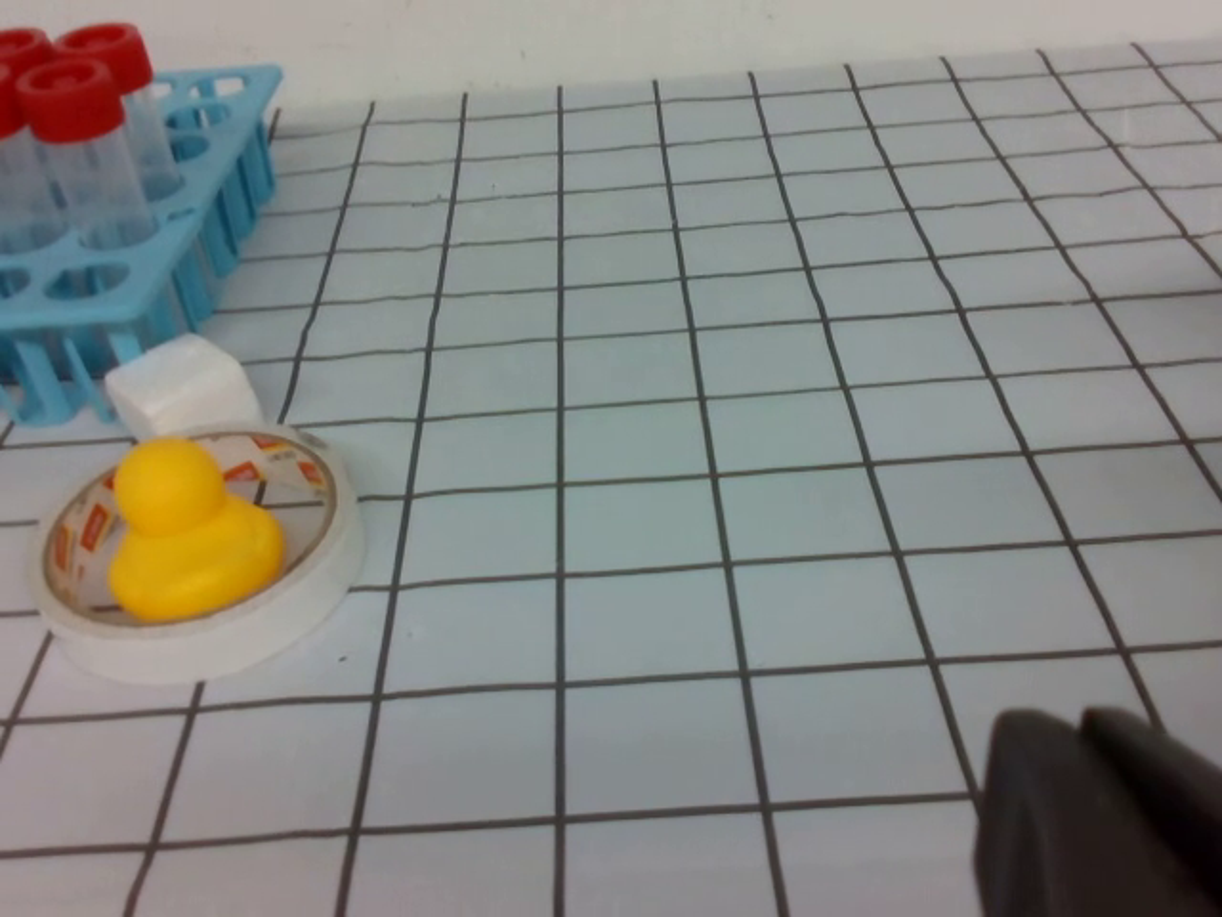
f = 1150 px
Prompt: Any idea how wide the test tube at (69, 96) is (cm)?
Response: Approximately 2.3cm.

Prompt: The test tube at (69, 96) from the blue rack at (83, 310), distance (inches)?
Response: Close to 2.3in.

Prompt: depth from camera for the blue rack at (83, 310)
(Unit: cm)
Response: Roughly 32.2cm from the viewpoint.

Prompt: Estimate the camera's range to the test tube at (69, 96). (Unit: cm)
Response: 31.8cm.

